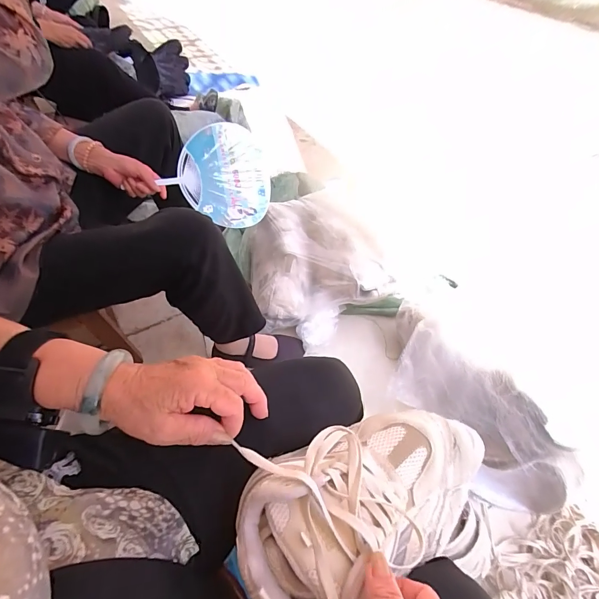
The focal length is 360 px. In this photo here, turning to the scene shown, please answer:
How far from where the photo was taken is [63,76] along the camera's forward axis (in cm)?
130.1

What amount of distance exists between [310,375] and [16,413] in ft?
0.884

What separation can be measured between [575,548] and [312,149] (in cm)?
152.8

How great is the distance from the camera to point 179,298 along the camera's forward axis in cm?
63.0

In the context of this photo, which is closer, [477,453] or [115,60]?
[477,453]

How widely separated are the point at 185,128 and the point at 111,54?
351 millimetres

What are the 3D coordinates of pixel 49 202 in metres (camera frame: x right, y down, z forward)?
(-0.426, -0.165, 0.613)

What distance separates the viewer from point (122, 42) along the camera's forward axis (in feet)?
4.540

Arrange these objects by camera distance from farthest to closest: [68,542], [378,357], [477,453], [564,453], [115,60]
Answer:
[115,60], [378,357], [564,453], [477,453], [68,542]

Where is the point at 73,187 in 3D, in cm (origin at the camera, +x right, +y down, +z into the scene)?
(-44.7, -22.1, 71.2)

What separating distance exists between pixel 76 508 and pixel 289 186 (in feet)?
3.842

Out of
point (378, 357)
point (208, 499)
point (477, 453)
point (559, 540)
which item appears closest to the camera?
point (208, 499)

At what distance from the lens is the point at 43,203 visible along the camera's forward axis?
23.49 inches

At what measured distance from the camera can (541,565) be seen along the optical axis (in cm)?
65.5

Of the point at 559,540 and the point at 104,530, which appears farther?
the point at 559,540

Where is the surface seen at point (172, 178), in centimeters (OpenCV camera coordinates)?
(-27.3, -26.0, 77.1)

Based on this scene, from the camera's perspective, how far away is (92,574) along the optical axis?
229 mm

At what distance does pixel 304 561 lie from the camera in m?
0.260

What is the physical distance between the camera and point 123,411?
0.869ft

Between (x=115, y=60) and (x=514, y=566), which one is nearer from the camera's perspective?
(x=514, y=566)

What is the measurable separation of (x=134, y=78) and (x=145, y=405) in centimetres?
157.8

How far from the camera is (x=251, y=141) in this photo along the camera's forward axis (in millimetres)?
827

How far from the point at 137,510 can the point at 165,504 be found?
0.023 m
